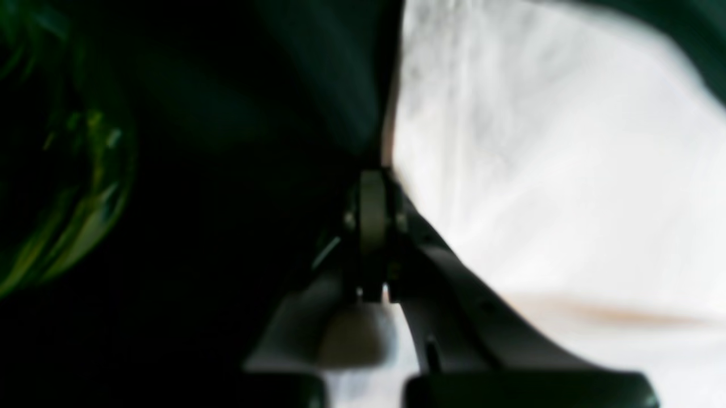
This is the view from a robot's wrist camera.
lens-to-surface at (x=661, y=341) distance: 5.8 inches.
the surface at (x=683, y=241) behind the surface at (x=61, y=72) (depth): 1.7 inches.
the surface at (x=572, y=128) depth estimate: 5.3 inches.
the surface at (x=572, y=128) to the surface at (x=447, y=161) straight line: 2.3 inches.
depth to the surface at (x=320, y=109): 4.8 inches.
the surface at (x=575, y=214) distance to camera: 5.4 inches.
the surface at (x=447, y=161) observed depth: 5.1 inches.
the surface at (x=320, y=109) to the surface at (x=683, y=241) straight line: 7.0 inches.
